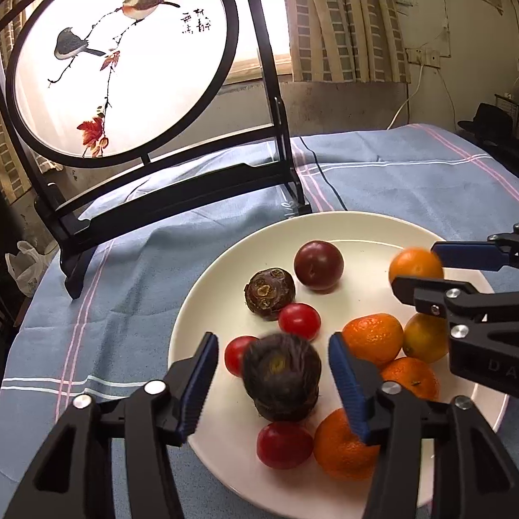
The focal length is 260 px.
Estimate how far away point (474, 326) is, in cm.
7.1
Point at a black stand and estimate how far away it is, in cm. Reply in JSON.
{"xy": [77, 238], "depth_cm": 30.7}
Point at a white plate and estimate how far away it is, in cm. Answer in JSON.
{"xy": [305, 494], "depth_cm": 10.6}
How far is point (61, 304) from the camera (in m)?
0.277
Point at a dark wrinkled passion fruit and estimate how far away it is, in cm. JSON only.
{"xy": [270, 289], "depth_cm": 20.2}
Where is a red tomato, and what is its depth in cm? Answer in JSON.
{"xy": [284, 444], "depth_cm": 11.7}
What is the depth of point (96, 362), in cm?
19.2
